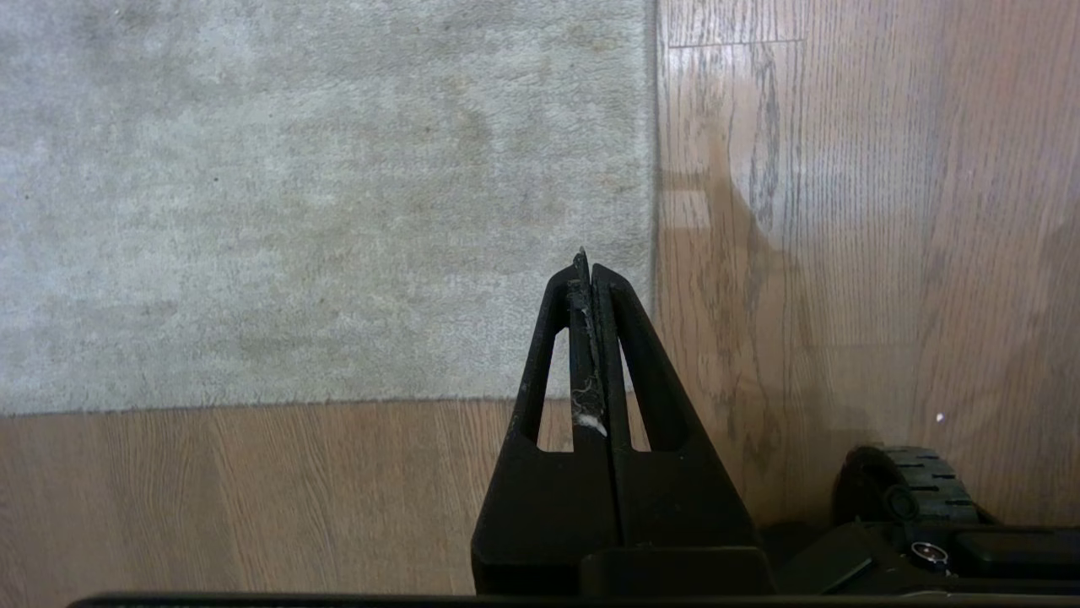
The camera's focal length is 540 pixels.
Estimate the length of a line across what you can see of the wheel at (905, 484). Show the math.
Physical size ≈ 12.4 cm
Edge pixels: (835, 485), (961, 484)
Size in the image = sqrt((961 - 835)^2 + (485 - 484)^2) = 126 px
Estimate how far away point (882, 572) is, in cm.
35.9
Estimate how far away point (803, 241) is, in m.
0.542
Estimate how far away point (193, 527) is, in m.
0.638
